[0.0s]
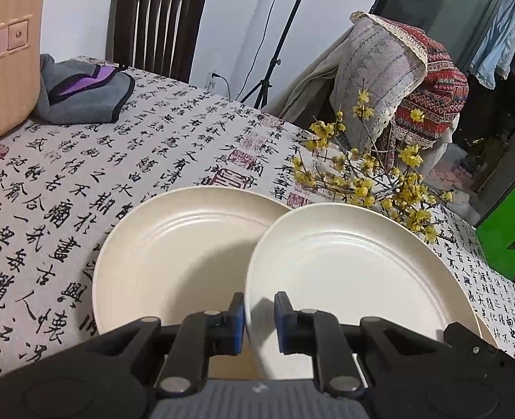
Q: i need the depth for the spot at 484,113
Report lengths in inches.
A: ~100.6 inches
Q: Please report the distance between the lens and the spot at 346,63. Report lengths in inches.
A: ~32.6 inches
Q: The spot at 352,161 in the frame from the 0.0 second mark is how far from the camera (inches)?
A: ~16.4 inches
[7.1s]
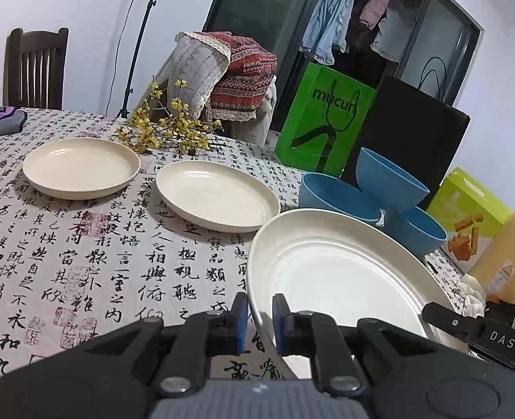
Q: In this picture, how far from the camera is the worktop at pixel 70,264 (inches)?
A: ~10.4 inches
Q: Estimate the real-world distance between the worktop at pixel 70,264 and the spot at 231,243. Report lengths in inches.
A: ~8.4 inches
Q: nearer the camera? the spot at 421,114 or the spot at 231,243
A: The spot at 231,243
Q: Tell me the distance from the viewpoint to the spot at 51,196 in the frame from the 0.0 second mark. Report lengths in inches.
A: ~8.9 inches
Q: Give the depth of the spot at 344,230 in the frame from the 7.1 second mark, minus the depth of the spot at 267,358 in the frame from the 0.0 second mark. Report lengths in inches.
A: 4.8 inches
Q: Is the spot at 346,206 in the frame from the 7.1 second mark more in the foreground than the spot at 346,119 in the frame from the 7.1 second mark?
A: Yes
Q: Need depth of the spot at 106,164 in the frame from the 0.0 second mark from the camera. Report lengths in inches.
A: ~11.0 inches
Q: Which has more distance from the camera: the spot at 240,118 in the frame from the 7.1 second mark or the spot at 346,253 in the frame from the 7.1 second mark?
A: The spot at 240,118 in the frame from the 7.1 second mark
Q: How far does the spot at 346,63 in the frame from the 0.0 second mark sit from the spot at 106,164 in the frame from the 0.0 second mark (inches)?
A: ~32.5 inches
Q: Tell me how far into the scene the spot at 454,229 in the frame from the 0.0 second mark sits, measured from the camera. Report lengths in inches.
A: ~17.7 inches
